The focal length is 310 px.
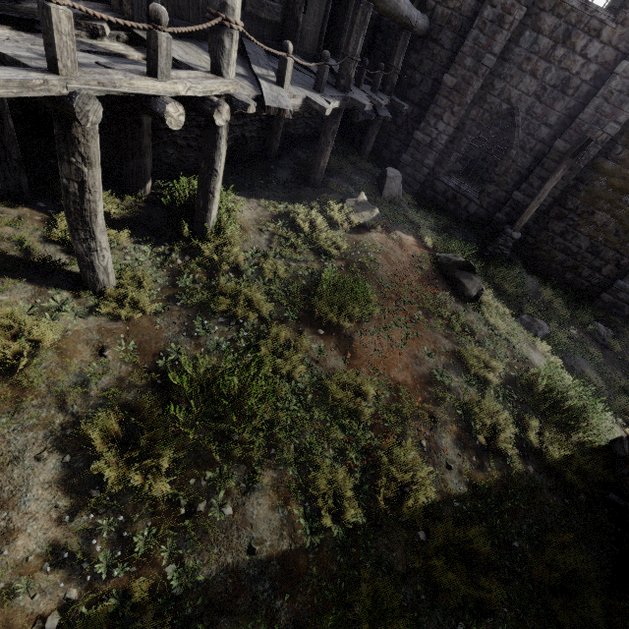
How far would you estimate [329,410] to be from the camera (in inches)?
202

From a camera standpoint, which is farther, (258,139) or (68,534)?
(258,139)

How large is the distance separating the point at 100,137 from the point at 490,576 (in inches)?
413

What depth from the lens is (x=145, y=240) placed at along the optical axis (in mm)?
6273

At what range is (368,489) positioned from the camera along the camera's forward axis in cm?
450

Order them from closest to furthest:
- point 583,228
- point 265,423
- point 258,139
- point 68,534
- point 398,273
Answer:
point 68,534 → point 265,423 → point 398,273 → point 258,139 → point 583,228

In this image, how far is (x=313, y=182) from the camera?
388 inches

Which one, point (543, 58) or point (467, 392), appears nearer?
point (467, 392)

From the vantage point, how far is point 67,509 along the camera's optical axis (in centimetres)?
340

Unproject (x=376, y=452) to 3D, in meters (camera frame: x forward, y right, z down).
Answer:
(4.91, 0.97, 2.16)

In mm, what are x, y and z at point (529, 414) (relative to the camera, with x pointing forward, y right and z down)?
(6238, 4260, 1979)

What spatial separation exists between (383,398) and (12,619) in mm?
4961

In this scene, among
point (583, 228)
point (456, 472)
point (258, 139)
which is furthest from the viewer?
point (583, 228)

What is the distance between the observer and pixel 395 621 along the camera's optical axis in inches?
143

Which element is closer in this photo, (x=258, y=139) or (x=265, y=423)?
(x=265, y=423)

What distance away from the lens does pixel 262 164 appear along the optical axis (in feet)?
33.2

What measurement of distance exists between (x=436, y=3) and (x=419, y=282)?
10.8m

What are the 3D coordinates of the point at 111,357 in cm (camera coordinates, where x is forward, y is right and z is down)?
(457, -295, 62)

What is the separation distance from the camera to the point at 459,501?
473cm

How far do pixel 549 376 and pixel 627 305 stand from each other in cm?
957

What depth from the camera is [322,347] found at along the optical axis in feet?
19.4

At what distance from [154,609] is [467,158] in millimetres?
25525

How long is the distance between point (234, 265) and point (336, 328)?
8.20ft
